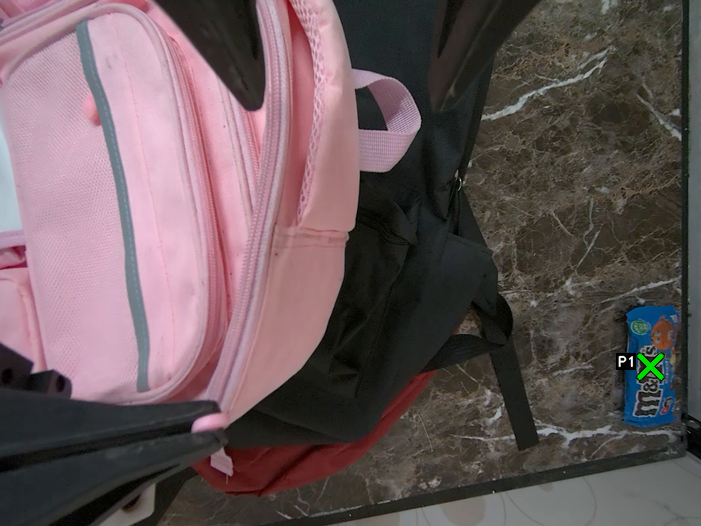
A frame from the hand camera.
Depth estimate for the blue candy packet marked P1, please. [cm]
32.8cm
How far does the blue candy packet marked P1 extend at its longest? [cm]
13.3cm
